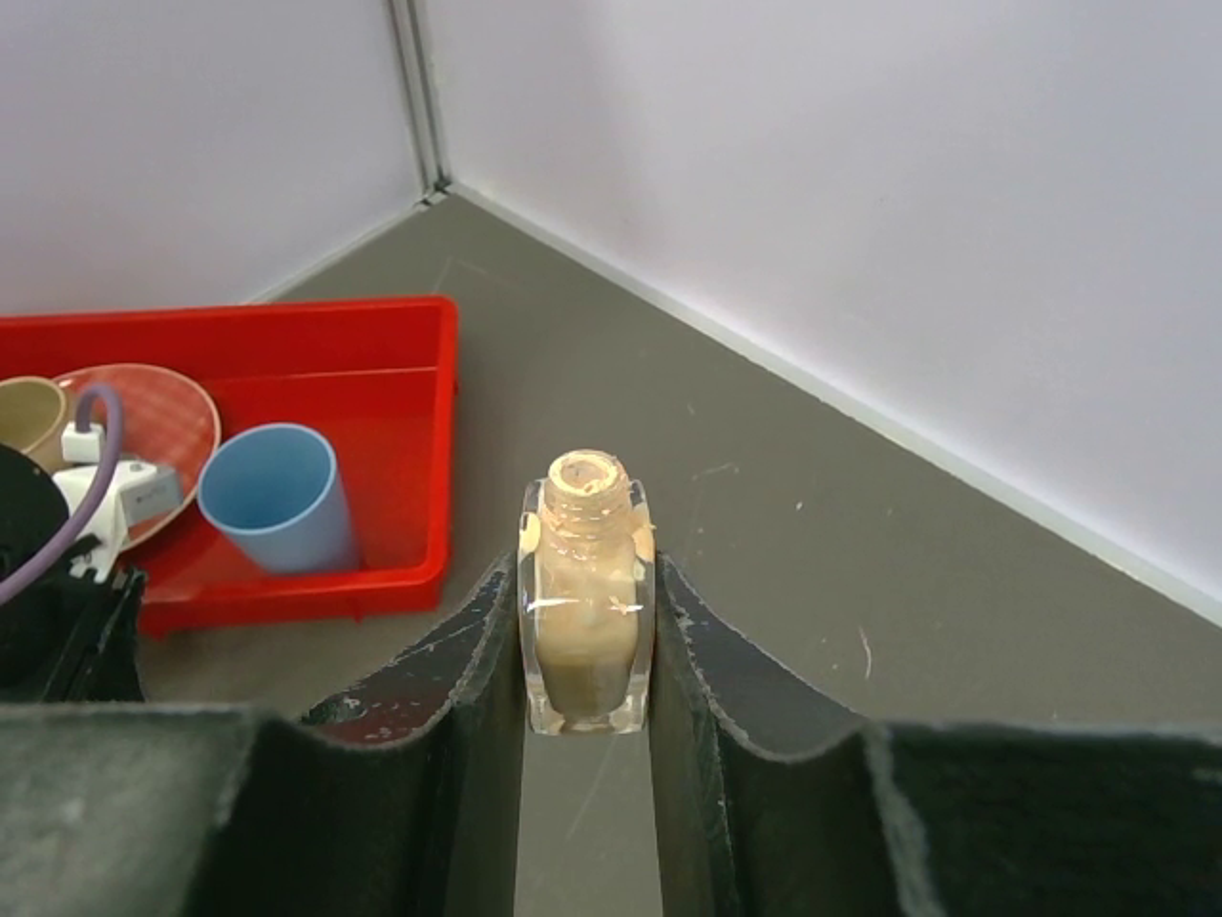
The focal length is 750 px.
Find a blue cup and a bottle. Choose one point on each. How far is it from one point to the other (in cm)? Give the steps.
Blue cup: pixel (273, 497), depth ≈ 53.6 cm
Bottle: pixel (587, 533), depth ≈ 11.3 cm
Gap in the image plane ≈ 23.9 cm
Depth gap = 53.6 - 11.3 = 42.3 cm
Straight-line distance = √(gap in the image plane² + depth gap²) = √(23.9² + 42.3²) = 48.6 cm
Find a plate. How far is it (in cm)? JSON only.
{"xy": [172, 421], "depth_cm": 65.6}
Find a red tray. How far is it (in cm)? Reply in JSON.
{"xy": [358, 371], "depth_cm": 71.7}
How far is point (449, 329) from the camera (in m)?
0.65
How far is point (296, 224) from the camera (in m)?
0.85
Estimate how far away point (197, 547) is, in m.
0.60
